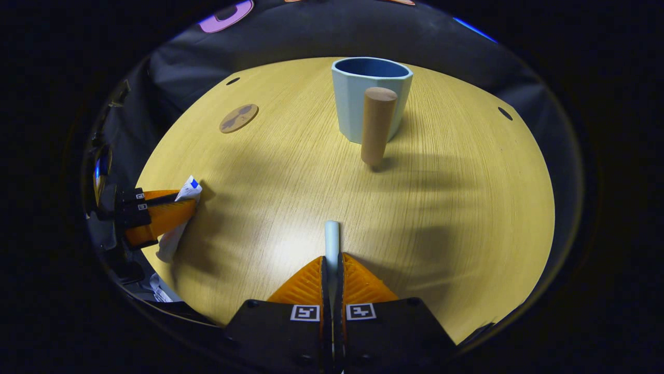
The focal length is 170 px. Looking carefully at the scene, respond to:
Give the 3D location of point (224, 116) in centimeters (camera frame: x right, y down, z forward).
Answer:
(-23.1, -18.2, 26.4)

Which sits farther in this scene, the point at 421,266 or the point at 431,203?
the point at 431,203

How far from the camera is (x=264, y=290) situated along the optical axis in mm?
132

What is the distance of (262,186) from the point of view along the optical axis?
17.9 cm

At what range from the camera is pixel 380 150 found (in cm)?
13.2

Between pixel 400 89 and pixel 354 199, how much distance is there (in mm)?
124

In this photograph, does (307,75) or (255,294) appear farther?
(307,75)

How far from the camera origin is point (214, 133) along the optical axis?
9.54 inches

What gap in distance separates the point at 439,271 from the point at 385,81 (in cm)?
19.7

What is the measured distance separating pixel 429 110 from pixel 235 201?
0.318m

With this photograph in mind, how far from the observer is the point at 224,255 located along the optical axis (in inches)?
5.91

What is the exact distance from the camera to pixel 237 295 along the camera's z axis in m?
0.129

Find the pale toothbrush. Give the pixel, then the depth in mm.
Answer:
(331,239), 140 mm

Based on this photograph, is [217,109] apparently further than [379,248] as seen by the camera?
Yes

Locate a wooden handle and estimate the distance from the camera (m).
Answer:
(377, 124), 0.104 m

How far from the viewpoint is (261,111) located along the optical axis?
0.244 m

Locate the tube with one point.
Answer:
(170, 243)

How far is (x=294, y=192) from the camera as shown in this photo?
171 mm

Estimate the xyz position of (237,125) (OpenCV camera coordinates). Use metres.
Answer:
(-0.165, -0.128, 0.233)

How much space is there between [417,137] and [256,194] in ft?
0.696

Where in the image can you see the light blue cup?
[350, 104]
